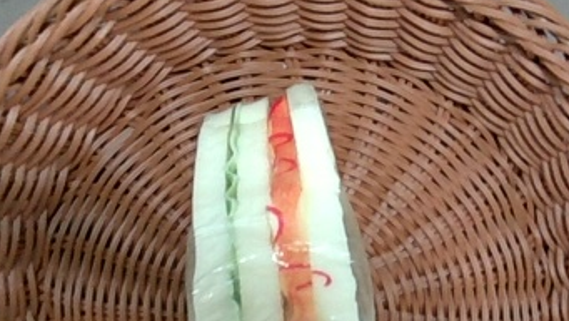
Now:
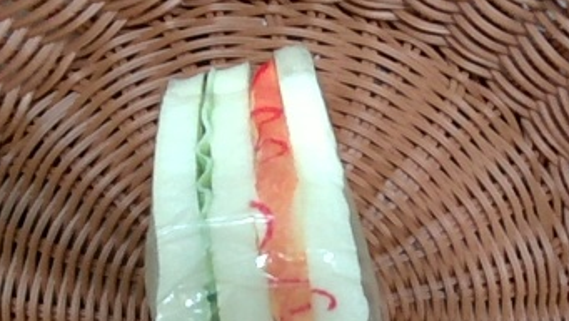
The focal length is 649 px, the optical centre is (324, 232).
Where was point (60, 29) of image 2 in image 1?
[121, 77]
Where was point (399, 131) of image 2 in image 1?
[397, 150]
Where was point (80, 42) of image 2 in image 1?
[135, 86]
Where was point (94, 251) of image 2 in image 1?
[149, 257]
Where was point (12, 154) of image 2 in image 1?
[79, 179]
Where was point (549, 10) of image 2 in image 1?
[514, 53]
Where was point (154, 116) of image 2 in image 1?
[194, 144]
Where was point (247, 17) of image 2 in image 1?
[270, 62]
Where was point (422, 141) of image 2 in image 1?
[417, 158]
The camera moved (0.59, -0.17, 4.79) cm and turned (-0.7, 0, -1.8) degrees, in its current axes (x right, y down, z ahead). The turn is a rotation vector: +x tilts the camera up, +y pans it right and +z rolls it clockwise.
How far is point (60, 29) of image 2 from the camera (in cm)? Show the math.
Match in image 1: (121, 77)
Lens distortion: small
Without the rotation = (121, 77) rotated by (0.7, 0, 1.8) degrees = (125, 62)
Disparity in x = 125 − 60 = 65 px
Pixels from centre = 125 − 324 = -199 px
Depth = (focal length × move right − pixels from centre × move ahead) / disparity = (649 × 0.59 − (-199) × 4.79) / 65 = (382.91 − (-953.21)) / 65 = 1336.12 / 65 = 20.6 cm
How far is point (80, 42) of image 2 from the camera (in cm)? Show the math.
Match in image 1: (135, 86)
Lens distortion: small
Without the rotation = (135, 86) rotated by (0.7, 0, 1.8) degrees = (139, 72)
Disparity in x = 139 − 80 = 59 px
Pixels from centre = 139 − 324 = -185 px
Depth = (focal length × move right − pixels from centre × move ahead) / disparity = (649 × 0.59 − (-185) × 4.79) / 59 = (382.91 − (-886.15)) / 59 = 1269.06 / 59 = 21.5 cm
